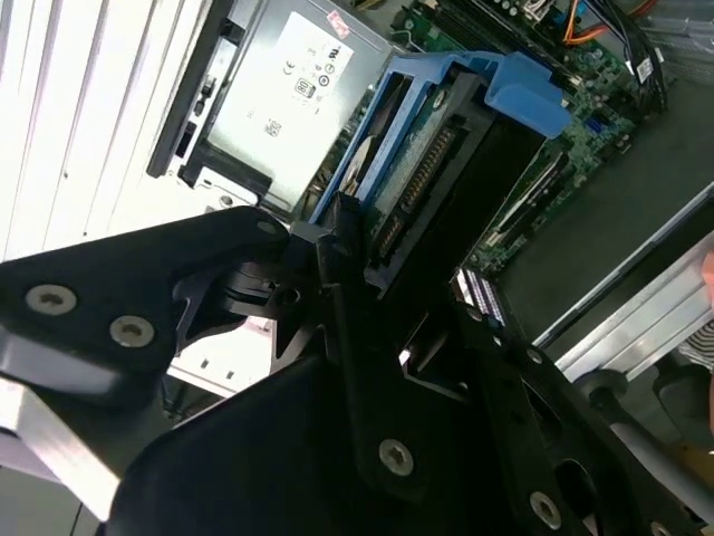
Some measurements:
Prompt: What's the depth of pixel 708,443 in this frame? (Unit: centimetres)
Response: approximately 74.3 centimetres

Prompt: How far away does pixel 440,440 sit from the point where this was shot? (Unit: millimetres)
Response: approximately 78 millimetres

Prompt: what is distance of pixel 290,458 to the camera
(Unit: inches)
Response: approximately 2.5 inches

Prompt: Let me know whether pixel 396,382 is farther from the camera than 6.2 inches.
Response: no

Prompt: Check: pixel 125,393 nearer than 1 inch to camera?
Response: no

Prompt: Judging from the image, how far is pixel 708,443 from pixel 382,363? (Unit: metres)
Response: approximately 0.936 metres

